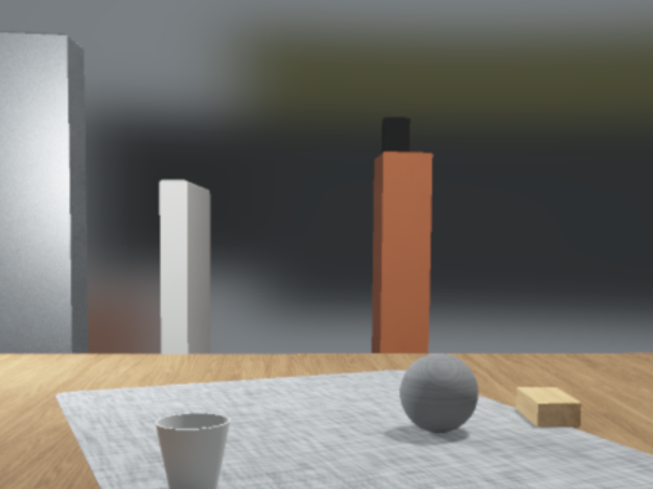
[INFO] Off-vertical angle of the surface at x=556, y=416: 0 degrees
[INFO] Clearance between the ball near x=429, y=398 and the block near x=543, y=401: 2.3 in
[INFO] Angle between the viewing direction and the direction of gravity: 89 degrees
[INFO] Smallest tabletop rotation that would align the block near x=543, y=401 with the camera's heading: 2 degrees
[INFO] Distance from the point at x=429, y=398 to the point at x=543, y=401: 4.8 in
